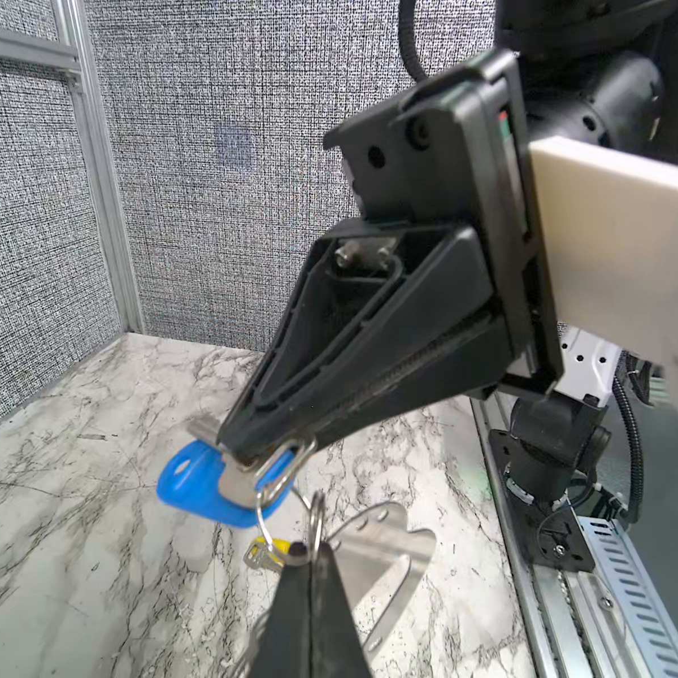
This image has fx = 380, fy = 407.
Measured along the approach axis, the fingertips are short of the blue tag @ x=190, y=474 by 0.8 inches.
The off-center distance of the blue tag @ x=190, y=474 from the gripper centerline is 1.2 inches to the left.
